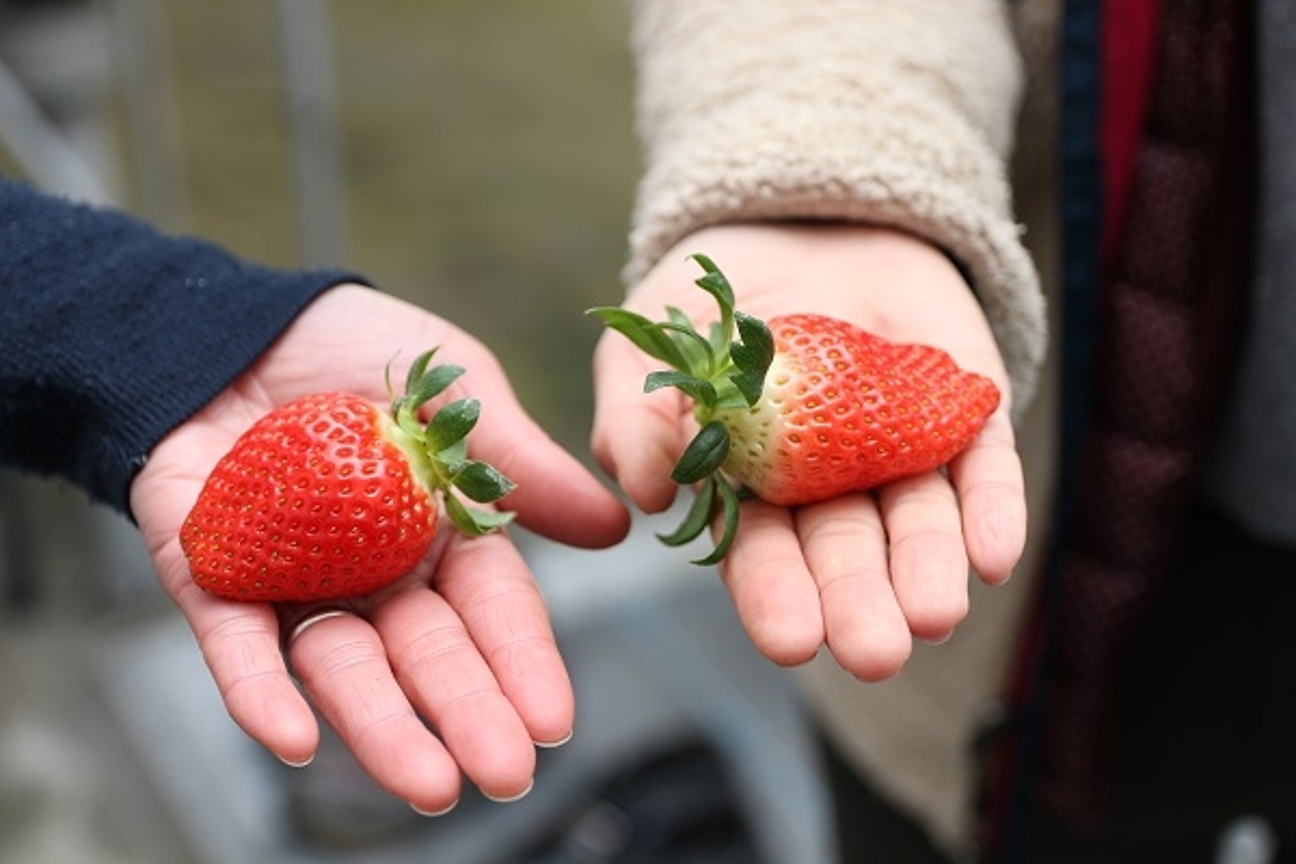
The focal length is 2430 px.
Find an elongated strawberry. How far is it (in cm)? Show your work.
Location: (800, 407)
Edges: (644, 389), (981, 424)
Span in the image = sqrt((981 - 644)^2 + (424 - 389)^2) = 339 px
Real span: about 7.0 cm
Distance = focal length * real span / span in the image = 2430 * 7.0 / 339 = 50.2 cm
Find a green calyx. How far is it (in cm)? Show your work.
Location: (709, 392)
Edges: (694, 255), (716, 562)
Span in the image = sqrt((716 - 694)^2 + (562 - 255)^2) = 308 px
Real span: about 6.4 cm
Distance = focal length * real span / span in the image = 2430 * 6.4 / 308 = 50.5 cm
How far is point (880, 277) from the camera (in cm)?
54.8
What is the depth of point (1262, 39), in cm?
53.2
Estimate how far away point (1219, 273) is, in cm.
56.3
